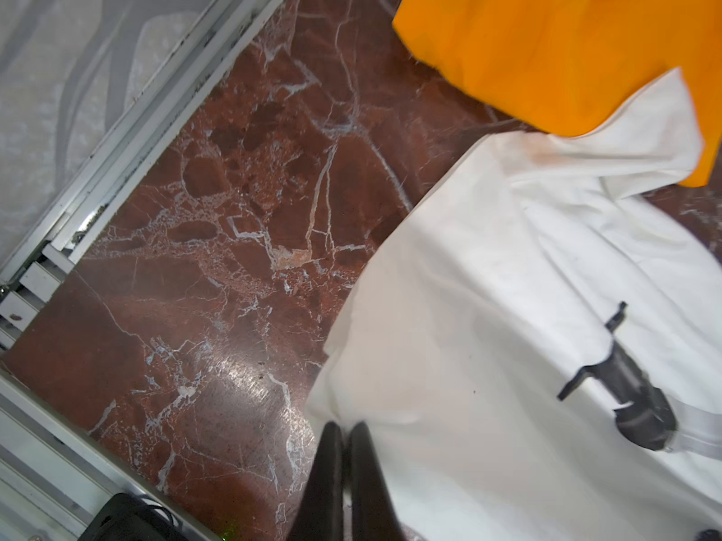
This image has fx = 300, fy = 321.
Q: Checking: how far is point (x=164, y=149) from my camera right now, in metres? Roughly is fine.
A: About 0.25 metres.
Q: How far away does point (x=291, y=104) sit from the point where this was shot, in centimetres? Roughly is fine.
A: 26 centimetres, roughly.
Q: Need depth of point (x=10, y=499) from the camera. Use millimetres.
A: Estimated at 234 millimetres.
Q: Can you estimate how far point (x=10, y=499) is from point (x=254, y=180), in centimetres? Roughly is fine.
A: 31 centimetres
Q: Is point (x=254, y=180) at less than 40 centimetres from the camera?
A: yep
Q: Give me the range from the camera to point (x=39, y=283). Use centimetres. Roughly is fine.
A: Around 25 centimetres.
